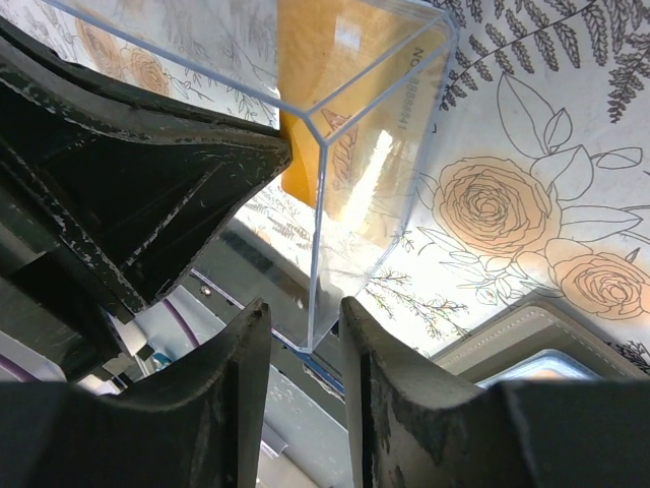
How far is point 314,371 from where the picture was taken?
0.322 metres

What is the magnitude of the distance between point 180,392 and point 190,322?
412 millimetres

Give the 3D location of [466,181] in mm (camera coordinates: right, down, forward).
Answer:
(46, -20, 144)

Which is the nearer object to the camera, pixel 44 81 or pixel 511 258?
pixel 44 81

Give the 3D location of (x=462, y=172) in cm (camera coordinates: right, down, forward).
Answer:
(4.4, -2.3, 14.3)

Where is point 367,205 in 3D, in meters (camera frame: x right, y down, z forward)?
(0.015, -0.014, 0.164)

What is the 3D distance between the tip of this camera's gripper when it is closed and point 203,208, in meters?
0.048

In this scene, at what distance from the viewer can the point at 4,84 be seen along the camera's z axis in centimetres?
8.3

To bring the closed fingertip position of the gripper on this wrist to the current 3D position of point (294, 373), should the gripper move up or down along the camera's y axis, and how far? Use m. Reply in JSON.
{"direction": "down", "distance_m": 0.085}

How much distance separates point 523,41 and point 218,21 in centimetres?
11.1

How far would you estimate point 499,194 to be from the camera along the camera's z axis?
14.0 cm

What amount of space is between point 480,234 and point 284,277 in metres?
0.139

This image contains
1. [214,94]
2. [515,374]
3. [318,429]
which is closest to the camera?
[515,374]

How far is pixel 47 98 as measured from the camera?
0.084 metres

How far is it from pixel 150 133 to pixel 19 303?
5.1cm

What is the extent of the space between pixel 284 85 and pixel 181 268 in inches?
2.83

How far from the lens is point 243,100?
185 millimetres

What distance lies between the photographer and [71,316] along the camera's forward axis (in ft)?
0.381

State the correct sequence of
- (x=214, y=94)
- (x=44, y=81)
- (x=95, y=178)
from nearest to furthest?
(x=44, y=81), (x=95, y=178), (x=214, y=94)

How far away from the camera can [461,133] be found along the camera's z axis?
13.5cm

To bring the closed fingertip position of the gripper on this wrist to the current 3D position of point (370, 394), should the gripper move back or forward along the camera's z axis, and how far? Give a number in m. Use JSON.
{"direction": "back", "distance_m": 0.070}

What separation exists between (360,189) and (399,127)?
27mm

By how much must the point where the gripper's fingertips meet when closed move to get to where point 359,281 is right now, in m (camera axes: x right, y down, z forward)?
(0.023, -0.002, 0.061)

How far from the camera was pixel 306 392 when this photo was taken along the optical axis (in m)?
0.362

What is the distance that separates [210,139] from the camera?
13.3 cm

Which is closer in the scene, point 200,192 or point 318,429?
point 200,192

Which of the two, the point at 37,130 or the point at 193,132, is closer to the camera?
the point at 37,130
